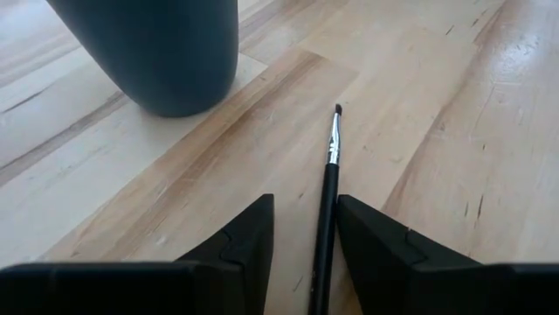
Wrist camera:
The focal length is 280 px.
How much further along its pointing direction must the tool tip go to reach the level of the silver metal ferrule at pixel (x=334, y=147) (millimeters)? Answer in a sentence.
Depth-wise, along the approach, the silver metal ferrule at pixel (x=334, y=147) lies in front of the fingers by 26 mm.

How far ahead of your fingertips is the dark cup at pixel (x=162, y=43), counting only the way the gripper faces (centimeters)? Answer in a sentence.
The remaining forward travel before the fingers are even with the dark cup at pixel (x=162, y=43) is 1.8 cm.

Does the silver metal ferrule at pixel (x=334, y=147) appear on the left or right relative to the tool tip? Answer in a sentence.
In the photo, the silver metal ferrule at pixel (x=334, y=147) is found to the right of the gripper.

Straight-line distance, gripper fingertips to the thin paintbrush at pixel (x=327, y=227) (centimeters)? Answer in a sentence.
The thin paintbrush at pixel (x=327, y=227) sits 1.0 cm from the gripper's fingertips.

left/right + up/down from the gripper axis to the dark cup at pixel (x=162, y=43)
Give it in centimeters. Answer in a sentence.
Aligning the claw with the dark cup at pixel (x=162, y=43) in the tool frame takes 5.5 cm to the left and 6.0 cm up.

